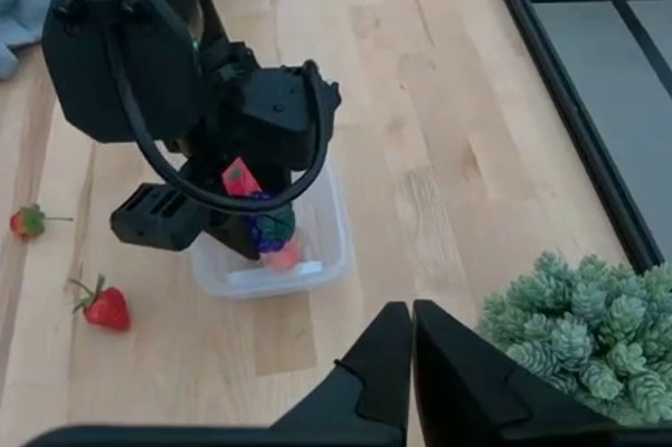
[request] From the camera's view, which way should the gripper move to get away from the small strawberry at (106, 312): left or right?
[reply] Right
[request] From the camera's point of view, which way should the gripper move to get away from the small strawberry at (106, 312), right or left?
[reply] Right
